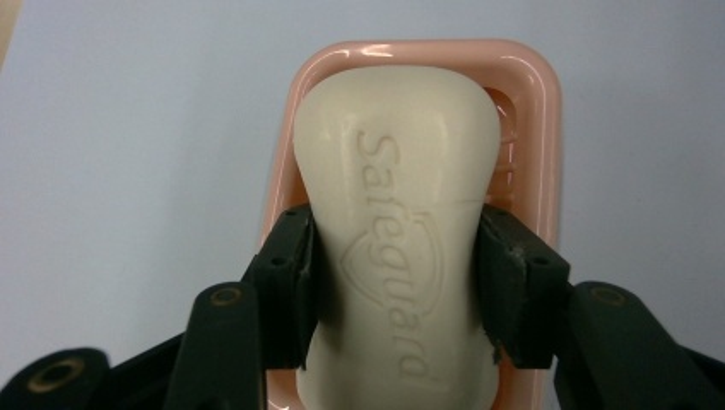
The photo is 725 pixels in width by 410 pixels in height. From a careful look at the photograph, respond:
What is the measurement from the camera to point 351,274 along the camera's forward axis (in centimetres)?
8.1

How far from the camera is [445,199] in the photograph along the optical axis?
0.078 m

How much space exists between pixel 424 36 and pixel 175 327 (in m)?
0.165

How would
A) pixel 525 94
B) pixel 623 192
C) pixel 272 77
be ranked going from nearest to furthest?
pixel 525 94
pixel 623 192
pixel 272 77

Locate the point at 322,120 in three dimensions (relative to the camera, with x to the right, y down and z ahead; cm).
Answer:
(-0.9, -1.8, 8.0)

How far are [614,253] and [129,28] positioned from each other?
0.254 m

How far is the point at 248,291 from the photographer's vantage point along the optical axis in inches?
2.70

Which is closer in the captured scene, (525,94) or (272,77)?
(525,94)

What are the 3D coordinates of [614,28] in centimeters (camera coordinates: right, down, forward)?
(9.6, -6.7, 14.0)

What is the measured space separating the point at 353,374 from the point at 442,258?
0.033 meters

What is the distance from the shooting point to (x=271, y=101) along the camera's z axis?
17.0 cm

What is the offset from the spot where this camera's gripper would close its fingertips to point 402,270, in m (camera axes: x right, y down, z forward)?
(-0.001, 0.006, -0.034)

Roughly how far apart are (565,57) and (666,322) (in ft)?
0.327

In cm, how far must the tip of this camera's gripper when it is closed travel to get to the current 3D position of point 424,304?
3.7

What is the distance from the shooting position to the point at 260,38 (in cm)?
17.8

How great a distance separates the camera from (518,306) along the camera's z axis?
71 millimetres

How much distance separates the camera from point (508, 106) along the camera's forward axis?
0.115 metres

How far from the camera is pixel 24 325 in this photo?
7.12 inches

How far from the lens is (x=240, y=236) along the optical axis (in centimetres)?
16.1

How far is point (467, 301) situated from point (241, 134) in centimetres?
13.0

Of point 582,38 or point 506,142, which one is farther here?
point 582,38

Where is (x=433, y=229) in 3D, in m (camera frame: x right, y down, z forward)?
(0.015, 0.005, 0.078)

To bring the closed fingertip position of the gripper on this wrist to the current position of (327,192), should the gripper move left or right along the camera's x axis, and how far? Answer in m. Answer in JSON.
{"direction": "left", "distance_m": 0.017}

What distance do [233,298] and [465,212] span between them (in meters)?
0.050

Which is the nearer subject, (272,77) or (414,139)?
(414,139)

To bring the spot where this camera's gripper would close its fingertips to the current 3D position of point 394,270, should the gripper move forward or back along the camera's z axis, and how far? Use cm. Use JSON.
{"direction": "back", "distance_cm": 3.4}

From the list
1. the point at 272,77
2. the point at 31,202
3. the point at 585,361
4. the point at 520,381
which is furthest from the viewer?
the point at 31,202
